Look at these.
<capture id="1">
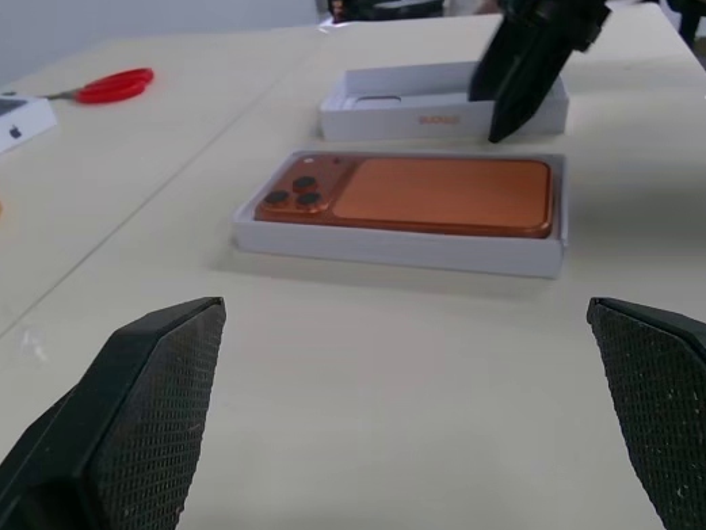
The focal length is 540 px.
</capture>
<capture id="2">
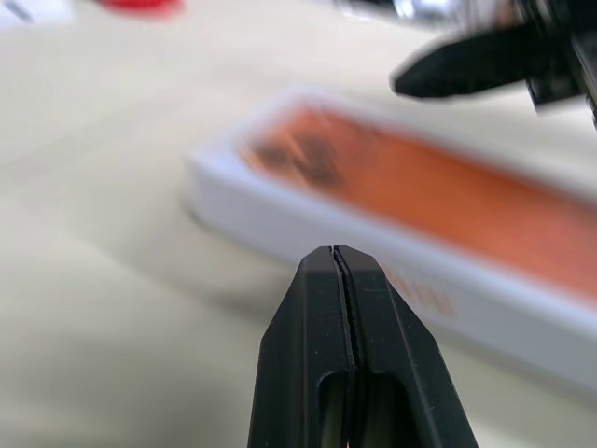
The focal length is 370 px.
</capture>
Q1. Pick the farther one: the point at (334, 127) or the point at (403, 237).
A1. The point at (334, 127).

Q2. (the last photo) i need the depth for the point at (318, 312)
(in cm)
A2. 6.5 centimeters.

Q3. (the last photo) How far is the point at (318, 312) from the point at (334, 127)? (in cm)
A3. 9.6 centimeters.

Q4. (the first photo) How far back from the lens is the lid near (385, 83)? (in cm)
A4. 43.9 centimeters.

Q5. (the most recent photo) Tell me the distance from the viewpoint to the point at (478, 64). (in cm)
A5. 18.2 centimeters.

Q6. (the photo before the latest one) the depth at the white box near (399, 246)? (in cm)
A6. 26.5 centimeters.

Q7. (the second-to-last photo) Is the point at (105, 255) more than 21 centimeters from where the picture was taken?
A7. Yes.

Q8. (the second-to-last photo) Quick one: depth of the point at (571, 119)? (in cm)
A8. 38.2 centimeters.

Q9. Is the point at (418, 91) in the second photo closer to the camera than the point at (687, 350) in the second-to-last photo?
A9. No.

